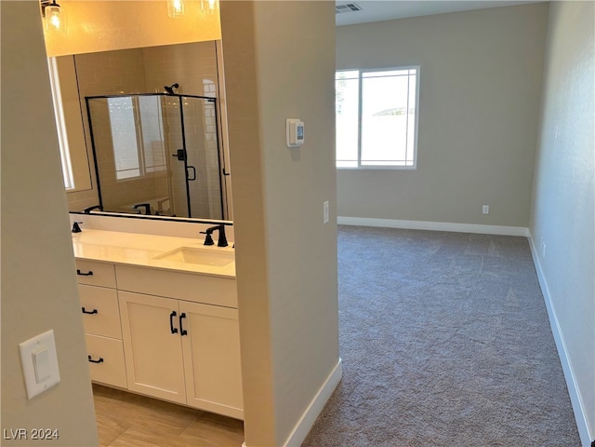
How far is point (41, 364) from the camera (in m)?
0.746
